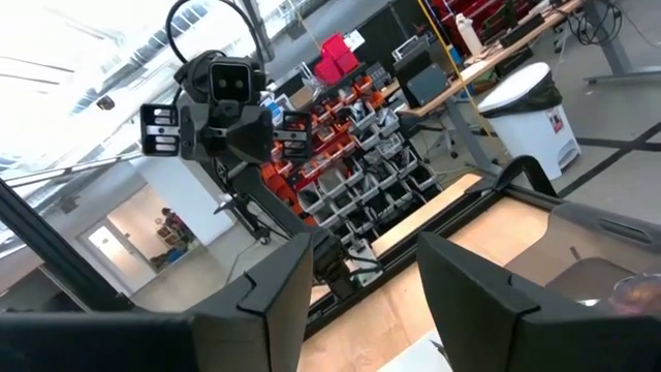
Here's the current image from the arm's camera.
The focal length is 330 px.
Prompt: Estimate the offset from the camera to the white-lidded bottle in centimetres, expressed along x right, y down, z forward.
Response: (102.4, -127.5, 254.3)

